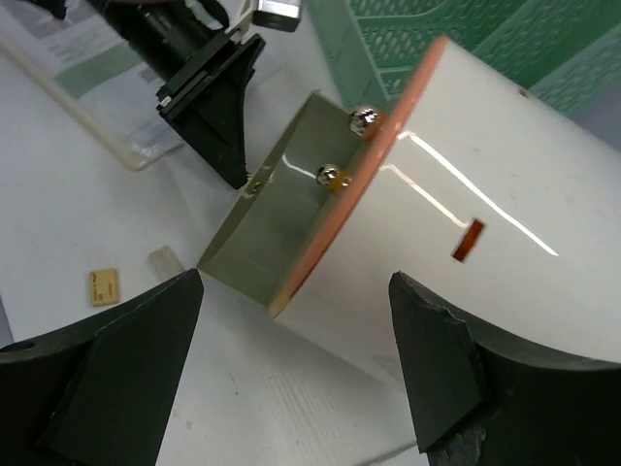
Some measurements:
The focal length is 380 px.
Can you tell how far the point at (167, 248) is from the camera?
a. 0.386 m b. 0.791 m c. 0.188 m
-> a
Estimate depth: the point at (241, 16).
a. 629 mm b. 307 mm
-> b
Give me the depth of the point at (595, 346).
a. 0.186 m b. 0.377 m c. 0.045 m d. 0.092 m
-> a
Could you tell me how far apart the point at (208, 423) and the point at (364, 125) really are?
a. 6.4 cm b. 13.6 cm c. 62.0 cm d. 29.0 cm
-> d
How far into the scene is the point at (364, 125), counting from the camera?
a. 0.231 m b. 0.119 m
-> a
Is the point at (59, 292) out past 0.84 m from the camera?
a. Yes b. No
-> b
